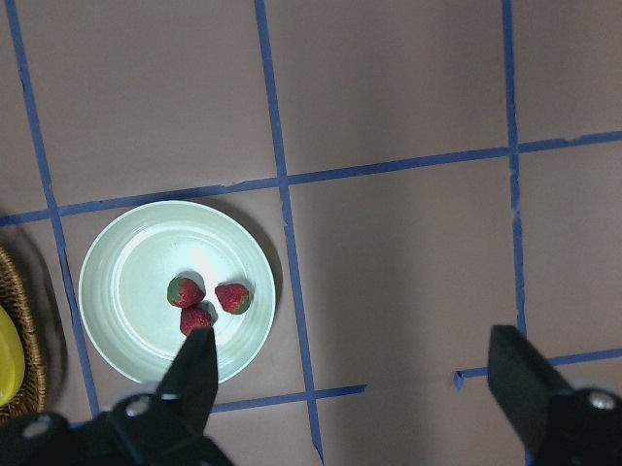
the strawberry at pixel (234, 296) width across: 1.2 inches
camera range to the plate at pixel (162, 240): 18.3 inches
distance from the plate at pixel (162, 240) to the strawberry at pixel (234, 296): 3.7 inches
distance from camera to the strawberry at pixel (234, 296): 17.8 inches
